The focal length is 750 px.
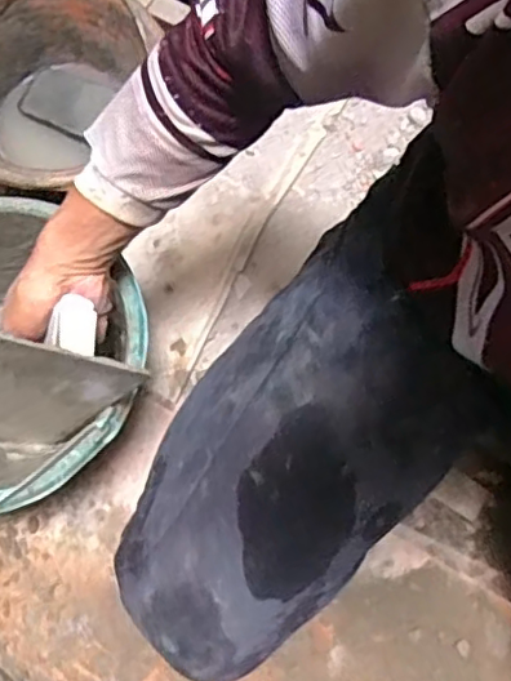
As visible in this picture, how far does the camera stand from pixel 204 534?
51.7 cm

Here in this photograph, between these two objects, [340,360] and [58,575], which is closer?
[340,360]

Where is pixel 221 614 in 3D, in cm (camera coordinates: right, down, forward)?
(-2.3, 18.3, 51.2)

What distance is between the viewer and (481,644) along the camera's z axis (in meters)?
0.764

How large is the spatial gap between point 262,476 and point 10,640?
0.405m

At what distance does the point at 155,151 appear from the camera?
1.666 feet

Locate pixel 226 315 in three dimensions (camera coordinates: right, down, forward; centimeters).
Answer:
(-3.4, -3.0, 85.7)

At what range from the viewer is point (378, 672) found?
0.756 metres

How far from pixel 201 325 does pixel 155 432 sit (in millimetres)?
130

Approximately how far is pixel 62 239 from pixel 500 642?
22.68 inches

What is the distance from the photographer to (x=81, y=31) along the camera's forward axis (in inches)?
33.19

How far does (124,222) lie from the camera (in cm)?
55.6

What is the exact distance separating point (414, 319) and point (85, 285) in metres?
0.257

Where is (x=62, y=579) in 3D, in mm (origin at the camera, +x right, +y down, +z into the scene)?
(-198, 243, 774)

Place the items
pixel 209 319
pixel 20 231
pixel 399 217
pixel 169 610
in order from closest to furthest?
pixel 169 610 < pixel 399 217 < pixel 20 231 < pixel 209 319

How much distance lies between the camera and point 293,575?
52.6 cm

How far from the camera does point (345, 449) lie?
531mm

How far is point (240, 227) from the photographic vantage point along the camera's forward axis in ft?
2.885

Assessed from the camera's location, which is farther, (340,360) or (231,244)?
(231,244)

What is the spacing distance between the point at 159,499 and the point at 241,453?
0.241ft

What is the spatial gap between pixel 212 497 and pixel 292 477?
0.057 m

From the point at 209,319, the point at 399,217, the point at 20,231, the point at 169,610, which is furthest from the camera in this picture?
the point at 209,319

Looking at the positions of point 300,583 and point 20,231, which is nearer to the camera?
point 300,583
